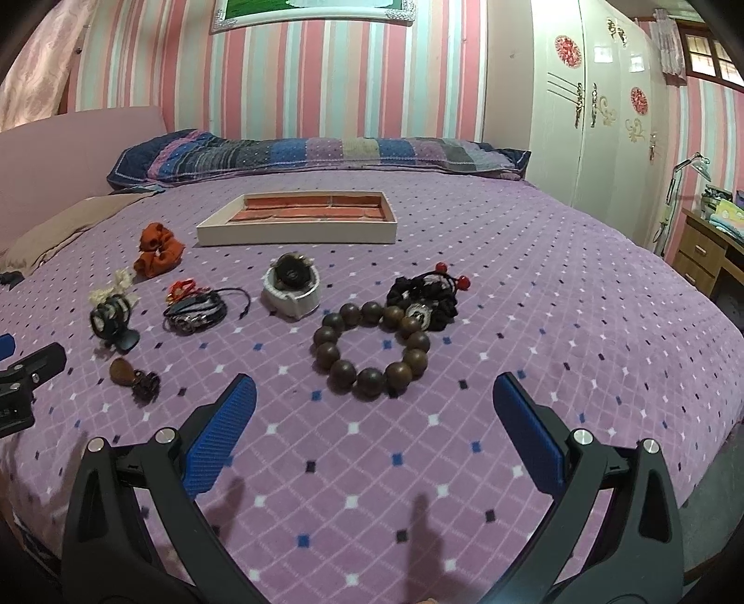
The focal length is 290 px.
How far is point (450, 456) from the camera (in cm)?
15.7
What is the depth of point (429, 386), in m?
0.20
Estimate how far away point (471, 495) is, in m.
0.14
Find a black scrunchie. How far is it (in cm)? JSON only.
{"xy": [437, 294], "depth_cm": 27.7}
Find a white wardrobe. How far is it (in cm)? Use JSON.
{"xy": [541, 97], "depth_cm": 106.5}
